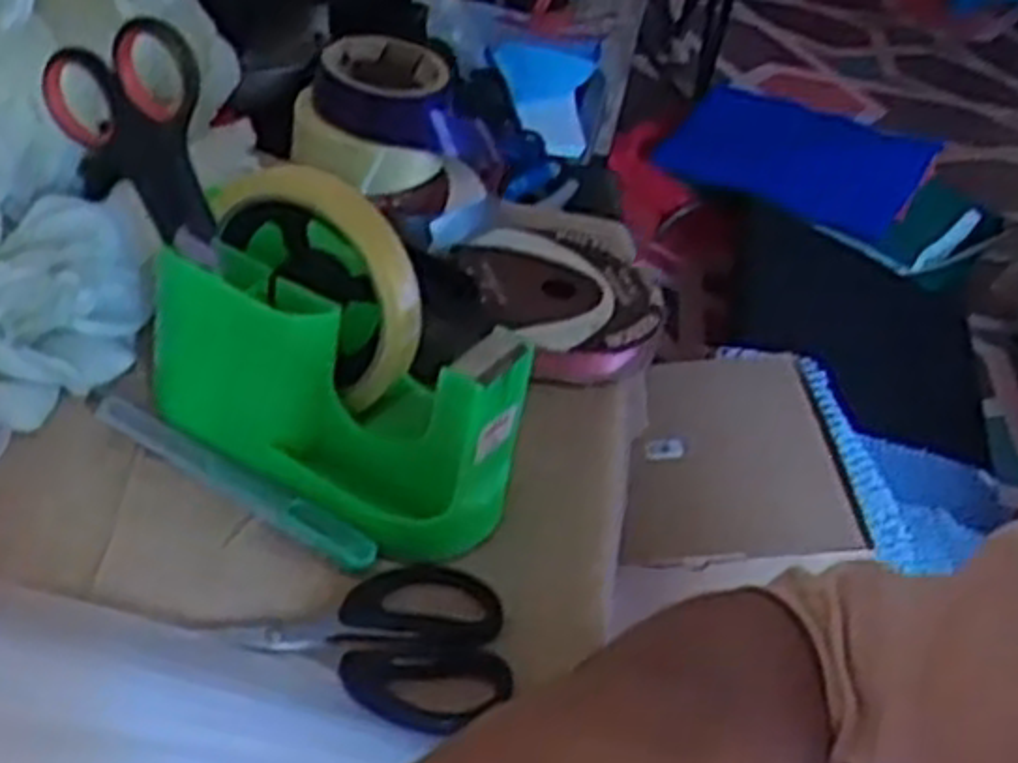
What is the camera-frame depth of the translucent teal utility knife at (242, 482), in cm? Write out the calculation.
Opposite edges: (93, 393), (374, 565)
Actual span across the view ≈ 12.2 cm
Span in pixels = sqrt((374 - 93)^2 + (565 - 393)^2) = 329 px
Focal length ≈ 1290 px
Distance = focal length * actual span / span in pixels = 1290 * 12.2 / 329 = 47.8 cm
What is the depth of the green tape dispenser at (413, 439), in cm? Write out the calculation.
Opposite edges: (153, 348), (513, 464)
Actual span across the view ≈ 13.8 cm
Span in pixels = sqrt((513 - 153)^2 + (464 - 348)^2) = 378 px
Distance = focal length * actual span / span in pixels = 1290 * 13.8 / 378 = 47.1 cm
